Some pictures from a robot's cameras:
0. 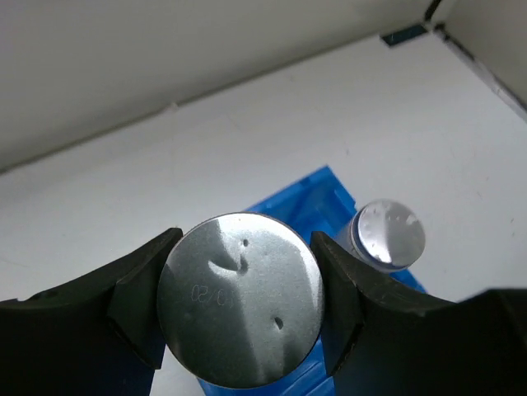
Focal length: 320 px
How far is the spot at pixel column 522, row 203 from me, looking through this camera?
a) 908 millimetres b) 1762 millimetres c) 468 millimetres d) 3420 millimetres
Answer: c
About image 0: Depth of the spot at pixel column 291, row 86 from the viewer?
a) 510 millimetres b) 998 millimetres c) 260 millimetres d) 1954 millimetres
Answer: a
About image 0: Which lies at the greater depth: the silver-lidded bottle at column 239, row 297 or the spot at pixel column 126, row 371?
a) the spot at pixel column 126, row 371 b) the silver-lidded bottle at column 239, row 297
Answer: b
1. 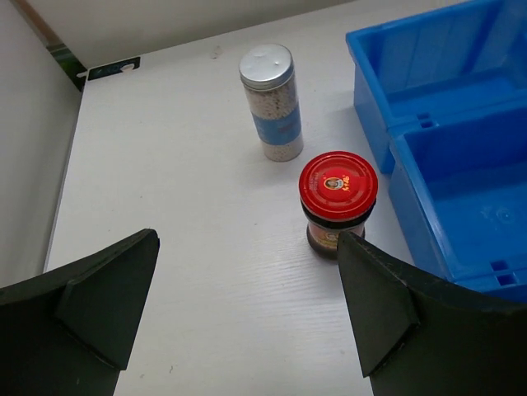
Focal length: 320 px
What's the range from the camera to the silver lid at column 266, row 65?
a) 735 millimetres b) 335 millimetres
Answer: b
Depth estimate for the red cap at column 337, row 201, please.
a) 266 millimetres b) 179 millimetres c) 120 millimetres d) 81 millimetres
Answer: a
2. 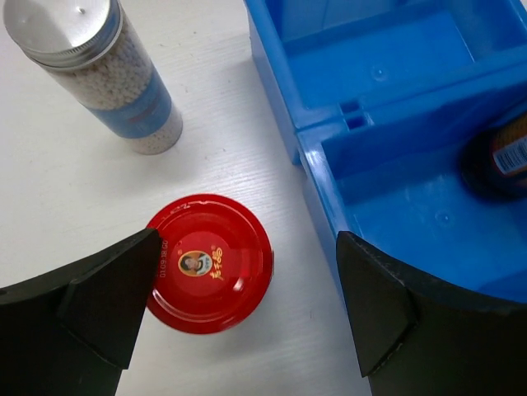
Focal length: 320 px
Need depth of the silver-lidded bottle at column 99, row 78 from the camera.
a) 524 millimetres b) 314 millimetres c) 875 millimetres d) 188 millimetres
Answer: d
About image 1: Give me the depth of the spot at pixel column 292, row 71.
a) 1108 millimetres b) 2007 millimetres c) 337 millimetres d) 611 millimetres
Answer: c
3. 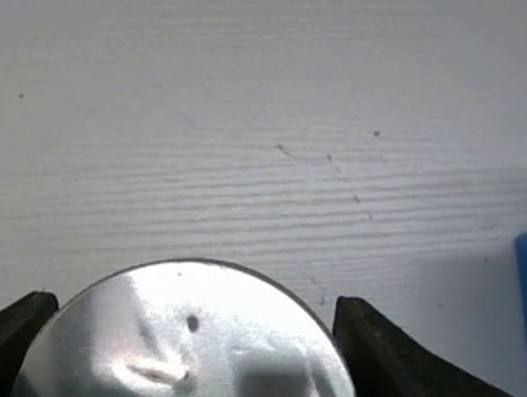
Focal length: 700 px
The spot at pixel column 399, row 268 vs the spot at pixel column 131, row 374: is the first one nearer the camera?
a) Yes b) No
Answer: b
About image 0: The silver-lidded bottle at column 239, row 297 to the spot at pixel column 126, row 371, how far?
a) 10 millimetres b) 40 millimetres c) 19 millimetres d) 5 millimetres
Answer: b
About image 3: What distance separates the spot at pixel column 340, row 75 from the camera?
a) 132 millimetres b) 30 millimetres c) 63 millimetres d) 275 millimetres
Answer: d
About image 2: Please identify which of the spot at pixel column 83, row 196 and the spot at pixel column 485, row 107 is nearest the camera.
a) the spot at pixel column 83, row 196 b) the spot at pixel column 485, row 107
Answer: b
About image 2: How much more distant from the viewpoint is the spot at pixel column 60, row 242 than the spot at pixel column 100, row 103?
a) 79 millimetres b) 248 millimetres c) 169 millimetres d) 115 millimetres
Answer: a
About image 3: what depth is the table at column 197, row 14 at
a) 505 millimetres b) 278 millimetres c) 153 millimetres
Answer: b
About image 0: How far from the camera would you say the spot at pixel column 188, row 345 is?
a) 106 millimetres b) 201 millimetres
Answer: a
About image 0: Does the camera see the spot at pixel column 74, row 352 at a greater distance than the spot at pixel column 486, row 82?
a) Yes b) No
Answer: b
